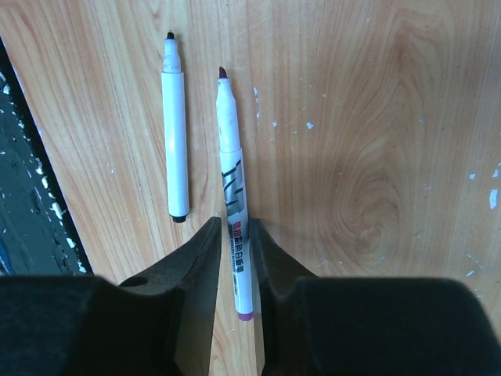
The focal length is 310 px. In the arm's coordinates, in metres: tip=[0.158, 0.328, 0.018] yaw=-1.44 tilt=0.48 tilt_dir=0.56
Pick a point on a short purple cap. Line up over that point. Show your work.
Short purple cap: pixel (244, 316)
Going straight down, the gripper lands at: (235, 226)
Offset right in the picture ≈ 0.006 m
Offset up in the picture ≈ -0.054 m
Picture right, in the arm's axes = (cos(yaw), sin(yaw)) = (cos(-1.44), sin(-1.44)) = (0.130, -0.991)
Picture up, in the arm's axes = (-sin(yaw), cos(yaw)) = (0.991, 0.130)
Move = offset right · picture right + offset up · picture up = 0.006 · (0.130, -0.991) + (-0.054) · (0.991, 0.130) = (-0.053, -0.013) m
Goal = tip + move = (0.158, 0.328) + (-0.053, -0.013) = (0.105, 0.315) m
Length of the move = √((-0.053)² + (-0.013)²) = 0.055 m
Lined up before moving (within 0.02 m)? 0.055 ≥ 0.02, so no
